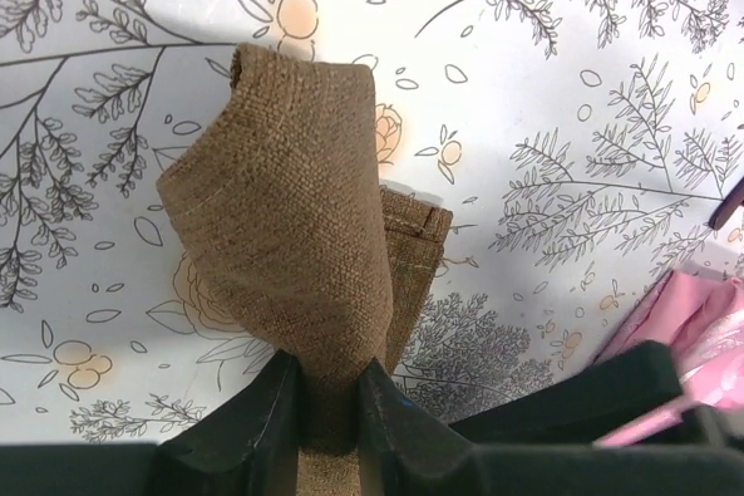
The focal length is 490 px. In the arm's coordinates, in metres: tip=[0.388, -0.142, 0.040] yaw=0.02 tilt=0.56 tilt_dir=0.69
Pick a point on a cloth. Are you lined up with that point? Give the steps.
Cloth: pixel (294, 239)
Going straight down, the gripper lands at: (300, 323)
Offset right in the image ≈ -0.016 m
Offset up in the image ≈ 0.049 m
Image right, in the arm's axes = (cos(yaw), sin(yaw)) = (cos(0.02), sin(0.02)) = (1.000, 0.020)
Image up, in the arm's axes = (-sin(yaw), cos(yaw)) = (-0.020, 1.000)
Move = offset right × image right + offset up × image up = -0.016 × (1.000, 0.020) + 0.049 × (-0.020, 1.000) = (-0.017, 0.049) m
Goal = tip + move = (0.388, -0.142) + (-0.017, 0.049) = (0.371, -0.093) m
Distance to move = √((-0.017)² + 0.049²) = 0.052 m
Lined up (within 0.02 m)? 0.052 ≥ 0.02, so no
